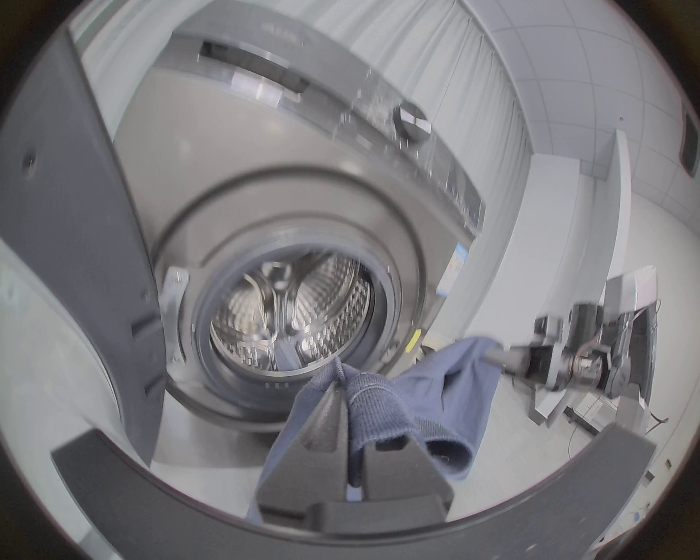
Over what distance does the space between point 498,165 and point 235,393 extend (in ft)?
7.281

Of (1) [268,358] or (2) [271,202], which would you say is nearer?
(2) [271,202]

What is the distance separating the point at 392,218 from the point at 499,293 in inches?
95.17

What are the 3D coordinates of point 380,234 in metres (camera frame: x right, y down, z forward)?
(0.044, -0.065, 0.270)

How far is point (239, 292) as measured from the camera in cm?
48.2

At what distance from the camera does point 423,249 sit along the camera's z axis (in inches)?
12.35

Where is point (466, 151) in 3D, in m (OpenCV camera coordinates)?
(0.798, -0.878, 1.018)

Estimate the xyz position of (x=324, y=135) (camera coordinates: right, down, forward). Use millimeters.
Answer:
(-27, -151, 169)

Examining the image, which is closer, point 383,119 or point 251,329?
point 383,119

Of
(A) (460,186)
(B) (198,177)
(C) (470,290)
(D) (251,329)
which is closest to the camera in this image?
(B) (198,177)

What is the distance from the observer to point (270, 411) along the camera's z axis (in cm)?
29.7

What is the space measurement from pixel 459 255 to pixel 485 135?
1.535 m

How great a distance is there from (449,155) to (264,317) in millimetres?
609

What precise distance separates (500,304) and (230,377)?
257.8 cm

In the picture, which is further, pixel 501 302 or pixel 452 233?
pixel 501 302

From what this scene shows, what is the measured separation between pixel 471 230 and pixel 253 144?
16.21 inches

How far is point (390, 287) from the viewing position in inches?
12.27

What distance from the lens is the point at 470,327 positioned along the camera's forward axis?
211.8 cm

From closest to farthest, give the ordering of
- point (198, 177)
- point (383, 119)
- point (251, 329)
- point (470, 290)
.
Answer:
point (198, 177) < point (383, 119) < point (251, 329) < point (470, 290)

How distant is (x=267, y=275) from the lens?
493 millimetres

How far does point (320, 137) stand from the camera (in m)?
0.169

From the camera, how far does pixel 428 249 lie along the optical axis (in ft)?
1.043

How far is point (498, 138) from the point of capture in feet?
3.825
